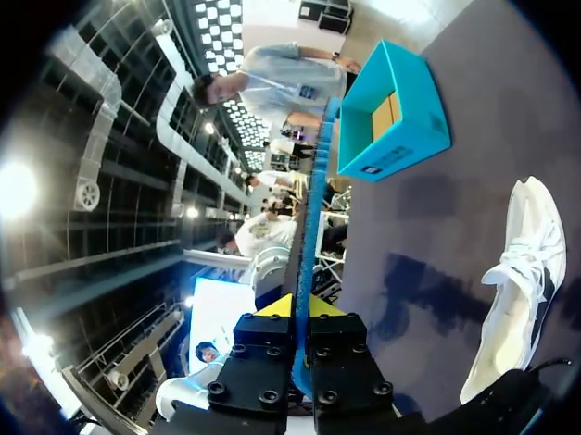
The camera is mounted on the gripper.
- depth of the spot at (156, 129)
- Roughly 4.09 meters.
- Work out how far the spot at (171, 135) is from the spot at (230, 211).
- Roughly 3.90 meters.
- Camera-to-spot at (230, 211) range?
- Roughly 7.73 meters.
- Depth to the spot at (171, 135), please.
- Roughly 4.74 meters.
